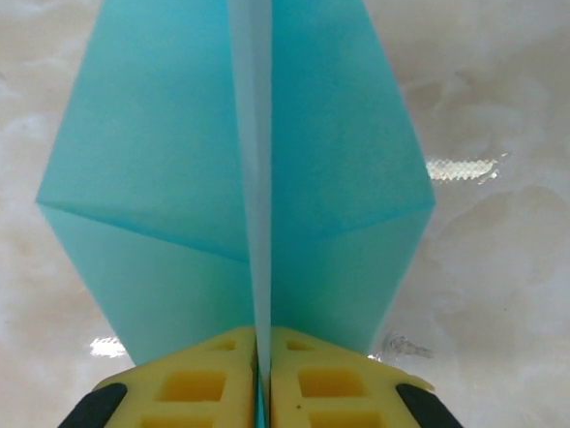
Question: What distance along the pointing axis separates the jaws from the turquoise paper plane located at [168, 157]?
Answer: Around 0.025 m forward.

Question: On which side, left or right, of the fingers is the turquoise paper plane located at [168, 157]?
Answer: Going by the photo, left.

